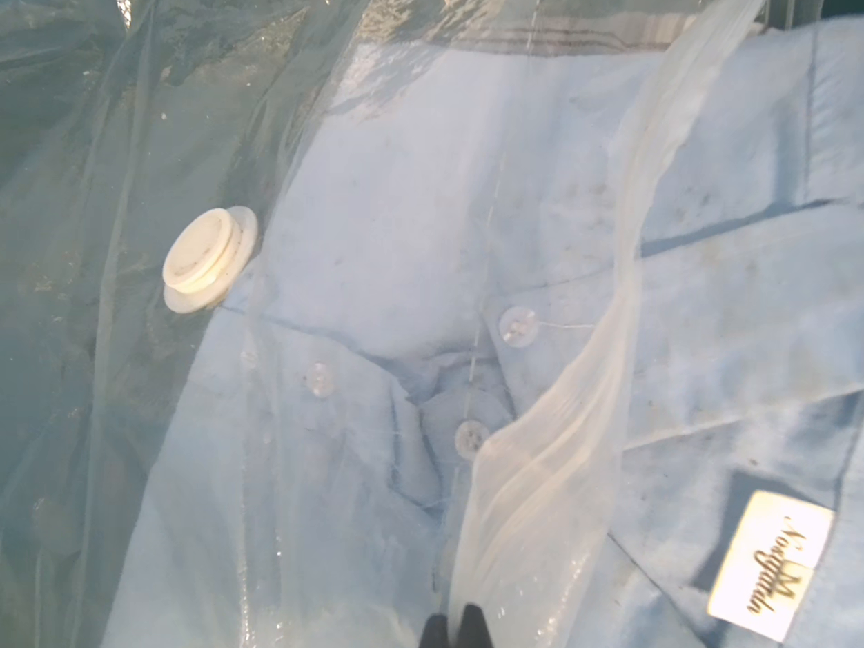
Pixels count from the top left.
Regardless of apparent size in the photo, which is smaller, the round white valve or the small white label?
small white label
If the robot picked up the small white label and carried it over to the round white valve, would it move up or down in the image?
up
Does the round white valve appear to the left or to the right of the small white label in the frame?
left
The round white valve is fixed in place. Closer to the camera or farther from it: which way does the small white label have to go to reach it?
farther
